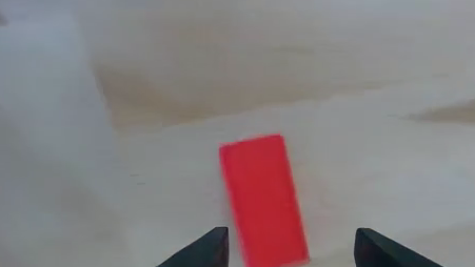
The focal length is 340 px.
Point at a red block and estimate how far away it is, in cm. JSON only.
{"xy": [255, 161], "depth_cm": 14.7}
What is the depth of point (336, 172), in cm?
17.1
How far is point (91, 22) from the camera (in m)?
0.12
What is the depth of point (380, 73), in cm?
15.0
